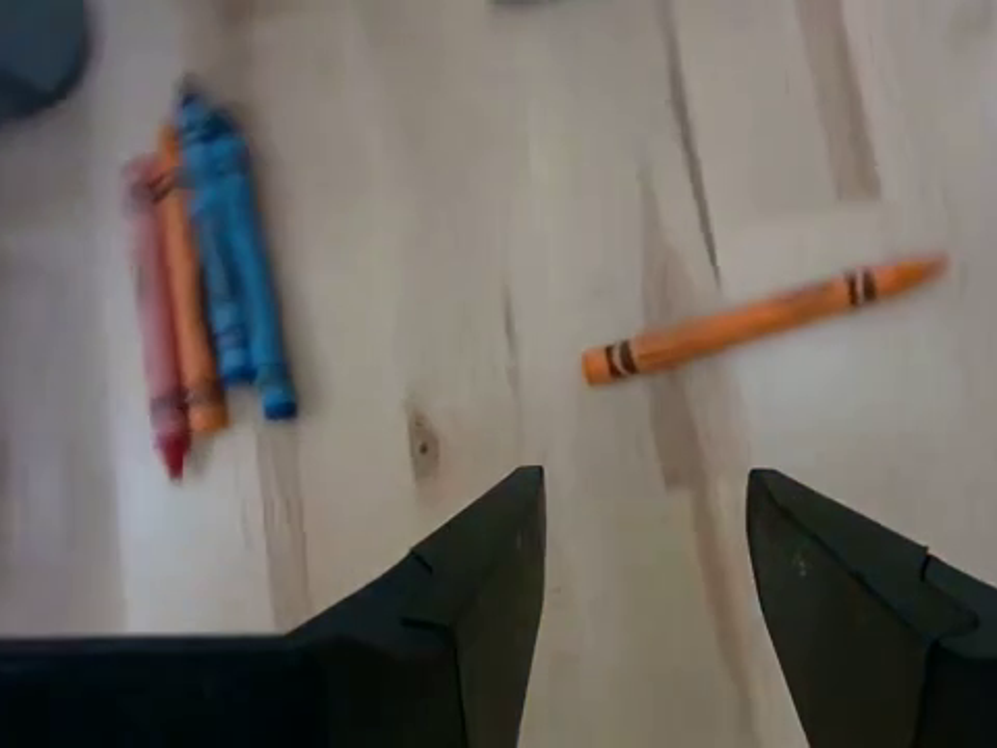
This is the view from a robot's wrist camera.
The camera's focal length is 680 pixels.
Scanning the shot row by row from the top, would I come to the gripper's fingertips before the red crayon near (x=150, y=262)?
No.
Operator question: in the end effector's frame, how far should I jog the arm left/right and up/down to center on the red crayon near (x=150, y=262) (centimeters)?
13 centimeters left, 2 centimeters up.
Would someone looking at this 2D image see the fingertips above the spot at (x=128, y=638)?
Yes.
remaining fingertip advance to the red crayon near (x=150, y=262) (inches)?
3 inches.
